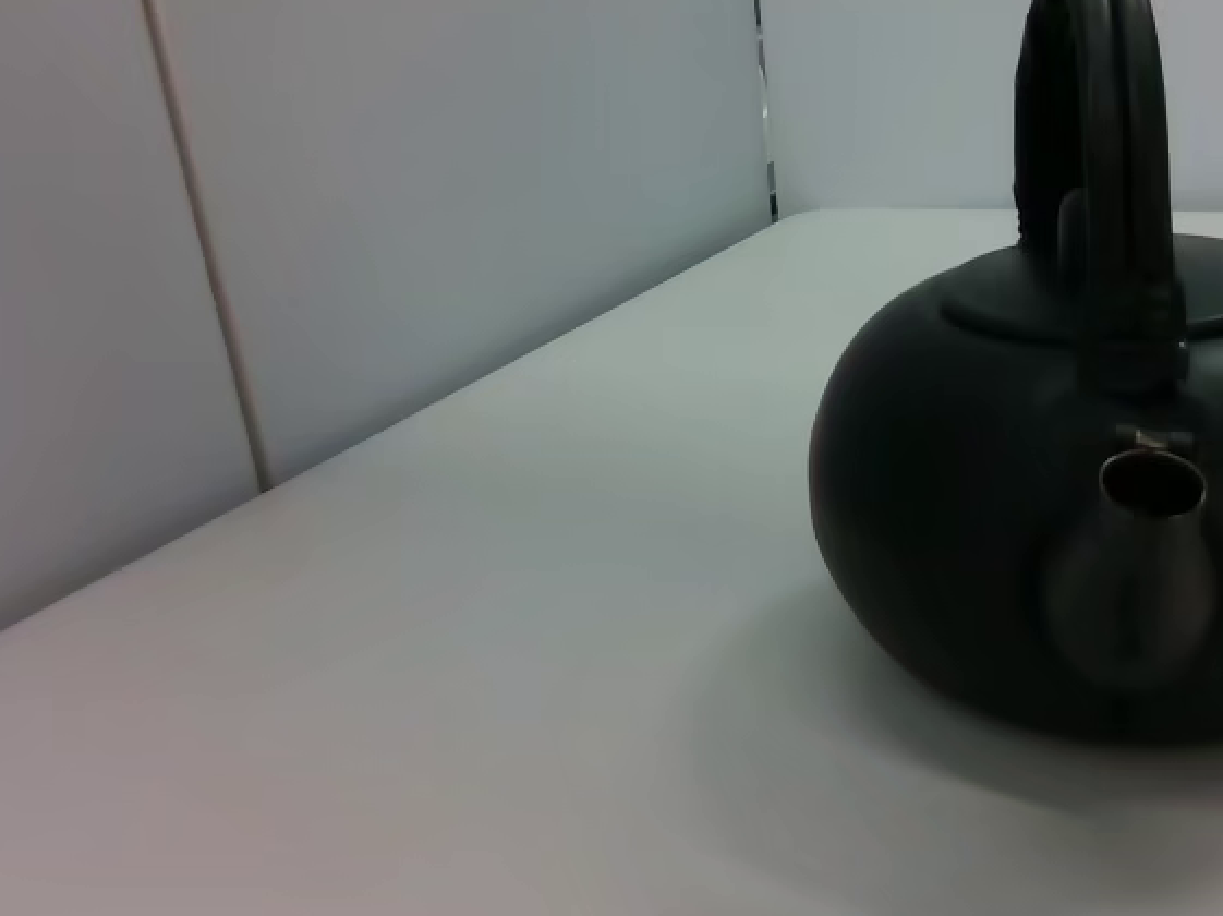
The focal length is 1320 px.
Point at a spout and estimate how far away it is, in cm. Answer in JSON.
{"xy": [1128, 583], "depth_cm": 21.0}
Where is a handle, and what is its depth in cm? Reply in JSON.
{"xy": [1088, 79], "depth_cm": 23.6}
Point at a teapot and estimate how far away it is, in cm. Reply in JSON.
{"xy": [1128, 363], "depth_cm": 23.9}
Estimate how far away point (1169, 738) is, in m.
0.266
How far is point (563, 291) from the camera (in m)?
0.615
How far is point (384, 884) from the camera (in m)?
0.266
